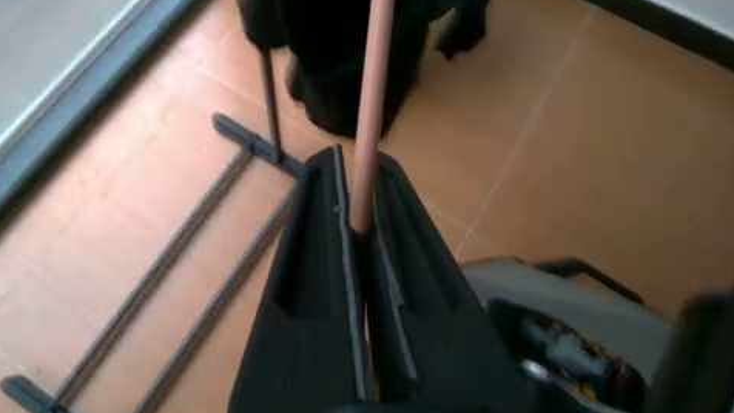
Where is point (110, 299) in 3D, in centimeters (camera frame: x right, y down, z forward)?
(-59.1, 21.5, 110.8)

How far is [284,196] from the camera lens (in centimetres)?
123.3

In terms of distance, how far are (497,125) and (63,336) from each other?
3.862ft

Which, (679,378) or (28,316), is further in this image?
(28,316)

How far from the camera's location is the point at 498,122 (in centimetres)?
137.0

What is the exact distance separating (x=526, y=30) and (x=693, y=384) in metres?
1.29

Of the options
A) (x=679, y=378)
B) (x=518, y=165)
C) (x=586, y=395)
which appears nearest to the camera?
(x=679, y=378)

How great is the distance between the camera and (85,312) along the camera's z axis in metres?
1.09

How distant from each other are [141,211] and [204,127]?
0.27 meters

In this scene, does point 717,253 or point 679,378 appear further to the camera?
point 717,253

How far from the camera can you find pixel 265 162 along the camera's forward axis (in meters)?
1.26

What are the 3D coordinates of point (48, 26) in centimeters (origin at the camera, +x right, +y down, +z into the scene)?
(-76.5, -43.2, 111.4)

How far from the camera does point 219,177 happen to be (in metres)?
1.23

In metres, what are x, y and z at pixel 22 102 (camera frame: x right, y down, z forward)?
(-0.859, -0.259, 1.157)

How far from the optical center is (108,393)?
104.9 cm

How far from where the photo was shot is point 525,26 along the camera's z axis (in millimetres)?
1487

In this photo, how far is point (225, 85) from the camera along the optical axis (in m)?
1.32

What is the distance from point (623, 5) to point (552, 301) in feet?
3.31

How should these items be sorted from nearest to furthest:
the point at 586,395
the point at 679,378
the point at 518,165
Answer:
the point at 679,378
the point at 586,395
the point at 518,165

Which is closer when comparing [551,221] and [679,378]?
[679,378]

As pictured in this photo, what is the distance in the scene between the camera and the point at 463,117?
4.479ft

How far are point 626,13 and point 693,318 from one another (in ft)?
4.43

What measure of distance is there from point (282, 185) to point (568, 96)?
811 mm
